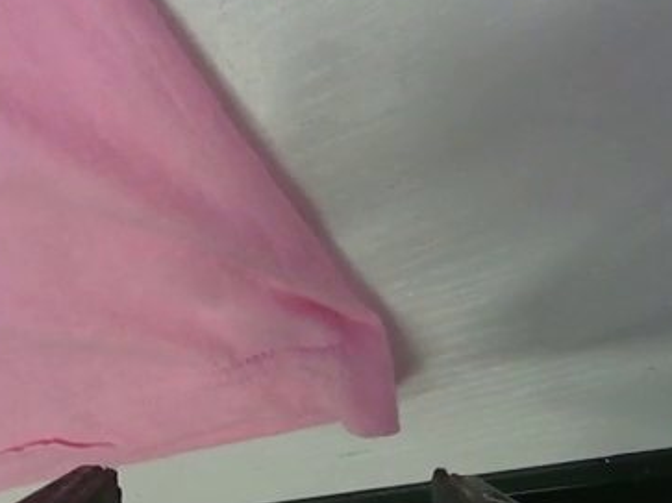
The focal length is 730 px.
Report the point-to-point distance between pixel (404,2) and pixel (537,269).
Options: 62 millimeters | 118 millimeters
62 millimeters
How far from pixel (189,10) is pixel (215,391)?
Options: 106 millimeters | 52 millimeters
106 millimeters
ok so pixel (373,115) and pixel (511,446), which one is further away from the camera in this shot
Options: pixel (511,446) | pixel (373,115)
pixel (511,446)
What's the depth to pixel (404,2)?
Options: 88 millimeters | 133 millimeters
133 millimeters
Give me the range from the camera to pixel (189,10).
Options: 239 millimeters | 83 millimeters | 141 millimeters
141 millimeters
What's the camera depth reading for pixel (215,391)?
Options: 203 millimeters | 104 millimeters
203 millimeters
